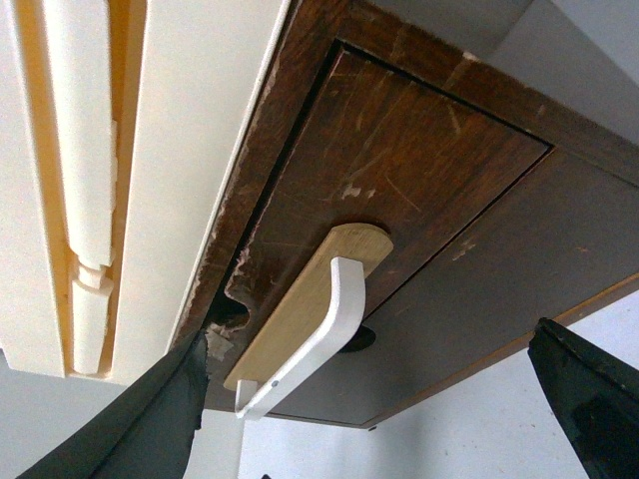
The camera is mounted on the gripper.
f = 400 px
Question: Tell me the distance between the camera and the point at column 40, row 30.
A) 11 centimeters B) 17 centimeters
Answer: A

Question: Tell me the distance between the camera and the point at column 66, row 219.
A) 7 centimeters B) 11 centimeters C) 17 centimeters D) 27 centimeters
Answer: C

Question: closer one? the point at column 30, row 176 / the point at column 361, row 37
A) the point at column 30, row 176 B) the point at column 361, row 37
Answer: B

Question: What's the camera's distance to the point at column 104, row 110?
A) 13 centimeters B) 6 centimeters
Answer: A

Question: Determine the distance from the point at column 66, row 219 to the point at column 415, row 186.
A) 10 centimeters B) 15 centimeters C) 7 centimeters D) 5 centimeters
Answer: B

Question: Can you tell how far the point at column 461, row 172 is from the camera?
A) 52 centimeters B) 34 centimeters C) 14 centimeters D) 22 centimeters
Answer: C

